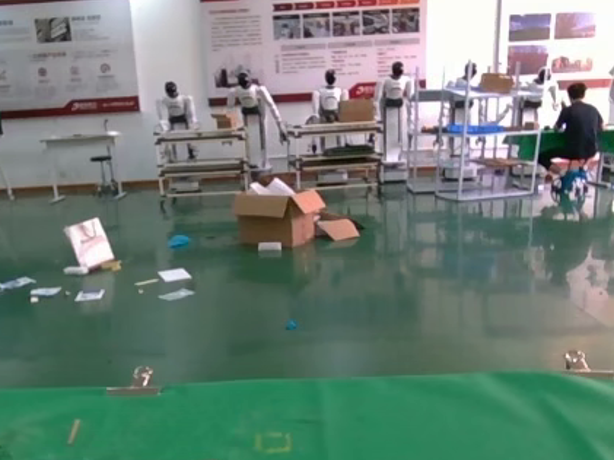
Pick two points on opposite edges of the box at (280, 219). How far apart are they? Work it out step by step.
Real size ≈ 58.4 cm
Edges: (238, 221), (314, 218)
Apparent size = √((314 - 238)² + (221 - 218)²) = 76 px
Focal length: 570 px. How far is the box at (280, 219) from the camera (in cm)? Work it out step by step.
Distance = focal length · real size / apparent size = 570 · 58.4 / 76 = 438.0 cm
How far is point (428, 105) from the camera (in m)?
6.50
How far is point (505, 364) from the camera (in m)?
2.71
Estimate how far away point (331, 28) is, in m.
6.28
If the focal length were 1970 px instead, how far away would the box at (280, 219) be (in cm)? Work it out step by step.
Distance = focal length · real size / apparent size = 1970 · 58.4 / 76 = 1513.8 cm
